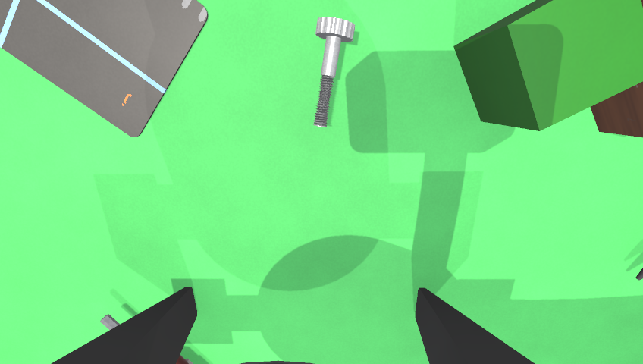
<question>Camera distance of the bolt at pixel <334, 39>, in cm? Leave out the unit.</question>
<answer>8.4</answer>
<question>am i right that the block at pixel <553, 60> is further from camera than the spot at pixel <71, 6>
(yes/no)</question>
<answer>no</answer>
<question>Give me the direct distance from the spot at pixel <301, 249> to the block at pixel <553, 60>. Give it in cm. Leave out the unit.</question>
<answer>10.1</answer>
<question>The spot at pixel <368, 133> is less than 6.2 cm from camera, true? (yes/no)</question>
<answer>no</answer>
